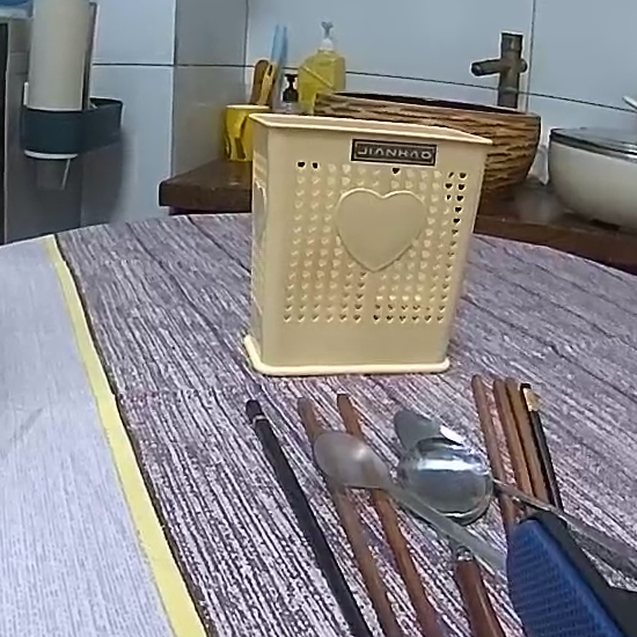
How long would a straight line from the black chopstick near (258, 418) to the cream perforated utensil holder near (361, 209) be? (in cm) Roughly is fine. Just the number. 14
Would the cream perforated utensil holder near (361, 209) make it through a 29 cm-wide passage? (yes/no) Yes.
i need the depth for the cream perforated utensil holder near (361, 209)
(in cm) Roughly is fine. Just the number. 40
